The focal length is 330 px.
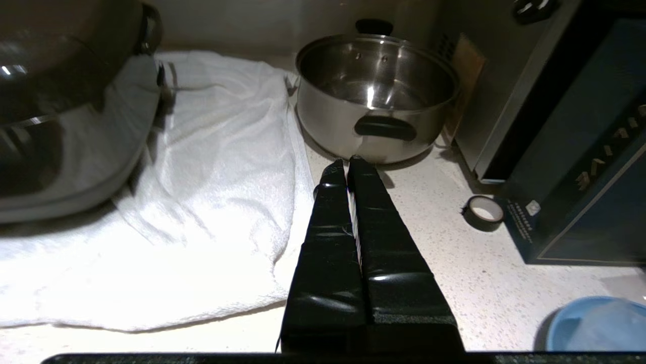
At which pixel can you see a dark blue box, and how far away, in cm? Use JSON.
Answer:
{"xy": [591, 192], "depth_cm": 31.6}

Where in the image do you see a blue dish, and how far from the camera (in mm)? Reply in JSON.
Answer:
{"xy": [595, 325], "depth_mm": 324}

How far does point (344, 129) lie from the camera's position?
0.440 m

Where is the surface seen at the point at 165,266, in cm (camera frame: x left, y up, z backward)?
(17.0, -8.7, -34.6)

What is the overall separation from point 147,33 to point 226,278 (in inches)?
13.26

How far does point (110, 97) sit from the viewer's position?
32.9cm

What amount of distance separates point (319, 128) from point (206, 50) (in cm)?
37.5

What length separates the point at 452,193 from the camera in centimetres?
46.0

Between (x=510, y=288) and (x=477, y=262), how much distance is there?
0.143 ft

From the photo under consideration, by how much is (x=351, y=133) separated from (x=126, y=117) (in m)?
0.268

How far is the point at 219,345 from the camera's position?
0.983ft

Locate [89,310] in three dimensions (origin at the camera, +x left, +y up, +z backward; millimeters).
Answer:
(220, -117, -301)

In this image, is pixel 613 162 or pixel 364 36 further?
pixel 364 36

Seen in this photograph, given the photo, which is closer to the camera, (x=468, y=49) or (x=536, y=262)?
(x=536, y=262)

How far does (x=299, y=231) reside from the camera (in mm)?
388

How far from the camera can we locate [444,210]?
17.28 inches

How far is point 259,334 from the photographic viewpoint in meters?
0.309

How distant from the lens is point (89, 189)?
33.9cm

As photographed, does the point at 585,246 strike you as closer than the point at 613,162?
No
